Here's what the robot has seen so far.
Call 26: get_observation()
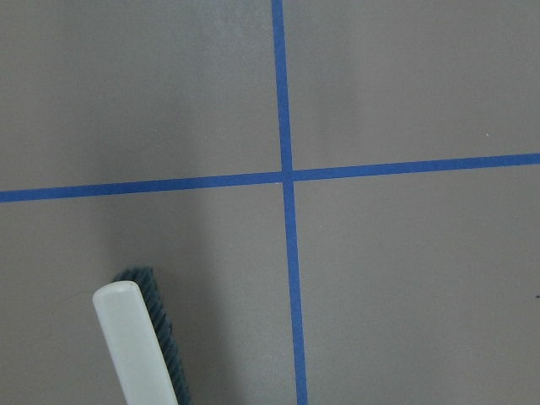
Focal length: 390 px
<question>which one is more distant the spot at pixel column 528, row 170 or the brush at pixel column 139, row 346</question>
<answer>the spot at pixel column 528, row 170</answer>
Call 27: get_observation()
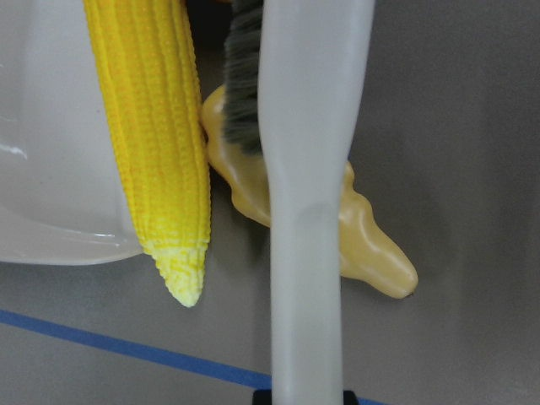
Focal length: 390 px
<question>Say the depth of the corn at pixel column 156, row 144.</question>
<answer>roughly 18.6 cm</answer>
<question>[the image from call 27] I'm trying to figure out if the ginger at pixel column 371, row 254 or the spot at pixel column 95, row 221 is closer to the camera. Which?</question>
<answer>the ginger at pixel column 371, row 254</answer>
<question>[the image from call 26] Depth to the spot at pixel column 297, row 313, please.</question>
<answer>roughly 36.6 cm</answer>
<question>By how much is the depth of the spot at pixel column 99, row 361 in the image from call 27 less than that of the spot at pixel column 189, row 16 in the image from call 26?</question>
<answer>9.1 cm</answer>
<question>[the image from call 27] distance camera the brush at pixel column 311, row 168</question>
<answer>roughly 10.8 cm</answer>
